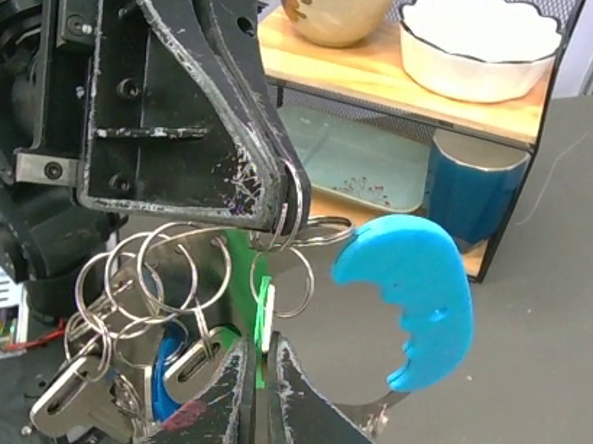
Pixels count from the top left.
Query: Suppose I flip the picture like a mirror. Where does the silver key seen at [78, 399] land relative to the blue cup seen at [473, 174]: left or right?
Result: Right
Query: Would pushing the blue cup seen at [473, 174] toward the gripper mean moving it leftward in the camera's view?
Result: Yes
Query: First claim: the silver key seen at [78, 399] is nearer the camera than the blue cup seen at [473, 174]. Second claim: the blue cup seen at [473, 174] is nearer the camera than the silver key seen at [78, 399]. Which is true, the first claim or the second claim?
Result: The first claim
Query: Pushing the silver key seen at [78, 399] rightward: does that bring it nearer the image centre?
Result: Yes
